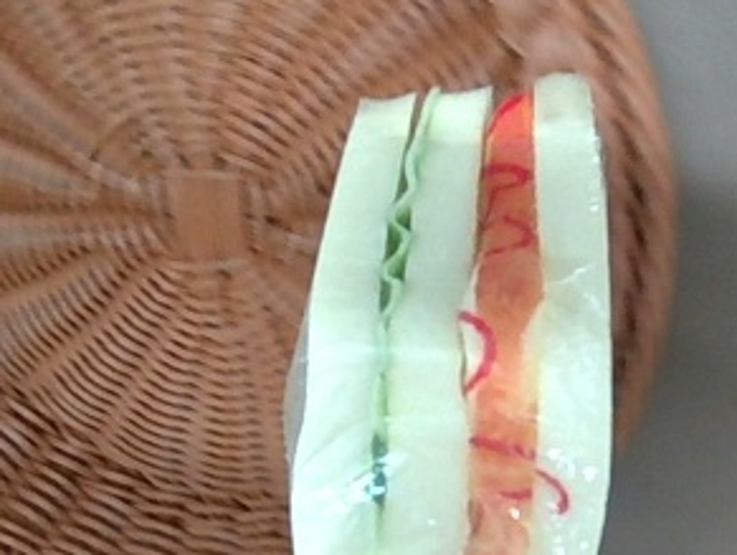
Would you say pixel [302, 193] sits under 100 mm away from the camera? no
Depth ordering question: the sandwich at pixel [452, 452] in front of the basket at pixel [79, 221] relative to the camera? yes
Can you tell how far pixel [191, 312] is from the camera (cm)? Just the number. 35.2
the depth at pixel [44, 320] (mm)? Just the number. 368
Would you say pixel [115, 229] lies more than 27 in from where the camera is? no
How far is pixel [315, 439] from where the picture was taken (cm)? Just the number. 15.0
